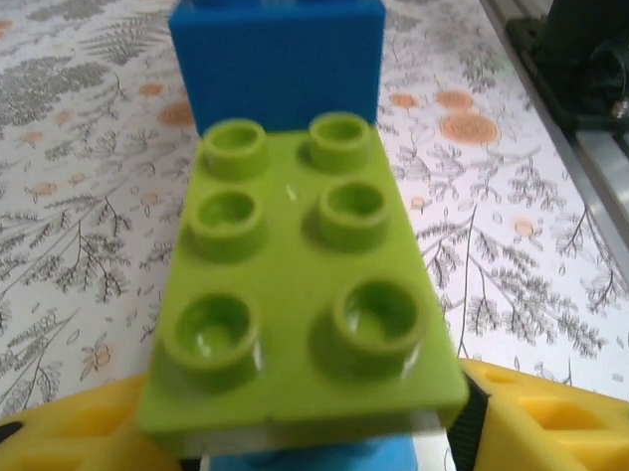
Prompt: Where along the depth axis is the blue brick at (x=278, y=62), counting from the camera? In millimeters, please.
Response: 67 millimeters.

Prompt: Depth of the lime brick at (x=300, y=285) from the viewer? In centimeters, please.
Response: 5.4 centimeters.

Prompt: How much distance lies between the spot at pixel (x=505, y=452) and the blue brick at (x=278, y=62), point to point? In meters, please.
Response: 0.078 meters.

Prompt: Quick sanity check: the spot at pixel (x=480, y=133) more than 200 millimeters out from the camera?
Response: Yes.

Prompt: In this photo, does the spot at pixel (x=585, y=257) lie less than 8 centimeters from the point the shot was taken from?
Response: No.

